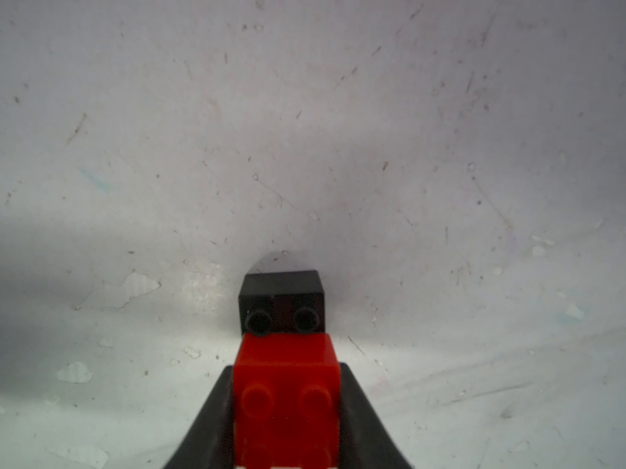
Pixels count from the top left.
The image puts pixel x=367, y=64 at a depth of 97 mm.
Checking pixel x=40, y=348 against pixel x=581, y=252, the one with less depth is pixel x=40, y=348.
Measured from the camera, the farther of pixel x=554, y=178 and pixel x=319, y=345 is pixel x=554, y=178.
